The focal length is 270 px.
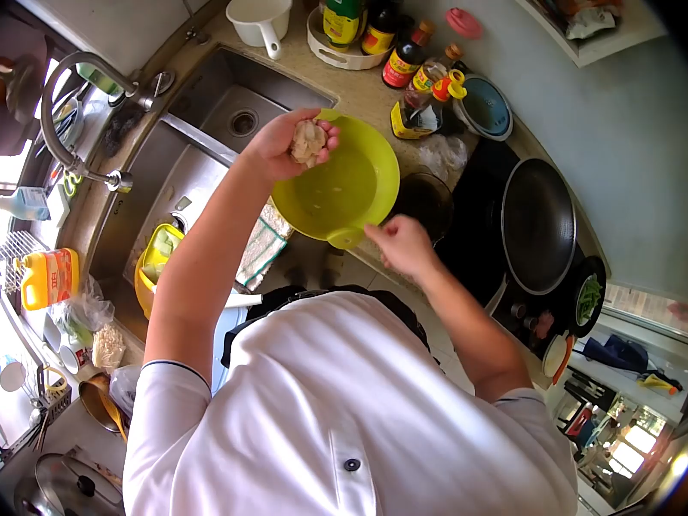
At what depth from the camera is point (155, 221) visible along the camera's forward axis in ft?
2.27

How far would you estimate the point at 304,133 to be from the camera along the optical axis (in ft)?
1.08

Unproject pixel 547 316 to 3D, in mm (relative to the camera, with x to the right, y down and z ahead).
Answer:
(686, 198, 678)

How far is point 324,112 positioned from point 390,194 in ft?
0.66

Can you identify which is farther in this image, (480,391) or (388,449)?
(480,391)

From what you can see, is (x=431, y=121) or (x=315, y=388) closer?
(x=315, y=388)

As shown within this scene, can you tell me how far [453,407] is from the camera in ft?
0.65

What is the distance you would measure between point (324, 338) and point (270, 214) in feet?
1.08

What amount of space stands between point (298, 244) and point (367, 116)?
2.924ft

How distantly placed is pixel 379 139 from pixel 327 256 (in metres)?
0.92

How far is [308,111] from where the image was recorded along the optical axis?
1.088 ft

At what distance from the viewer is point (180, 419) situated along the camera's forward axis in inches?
6.68

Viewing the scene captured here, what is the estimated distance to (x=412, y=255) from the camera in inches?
14.39

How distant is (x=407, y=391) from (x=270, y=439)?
0.433 ft

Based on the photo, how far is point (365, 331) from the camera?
304 mm

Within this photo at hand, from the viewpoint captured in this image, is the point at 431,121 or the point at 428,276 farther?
the point at 431,121

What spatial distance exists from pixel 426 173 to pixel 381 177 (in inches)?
3.86

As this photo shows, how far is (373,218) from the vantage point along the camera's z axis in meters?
0.49

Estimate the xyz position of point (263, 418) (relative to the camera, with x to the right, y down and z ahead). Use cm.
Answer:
(-6.8, 14.0, 19.1)

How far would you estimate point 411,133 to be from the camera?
0.51m

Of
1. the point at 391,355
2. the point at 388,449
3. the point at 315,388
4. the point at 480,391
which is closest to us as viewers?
the point at 388,449

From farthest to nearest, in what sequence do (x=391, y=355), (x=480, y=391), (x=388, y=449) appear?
(x=480, y=391)
(x=391, y=355)
(x=388, y=449)

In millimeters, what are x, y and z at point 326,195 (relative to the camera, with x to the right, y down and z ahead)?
(-35, -127, 525)
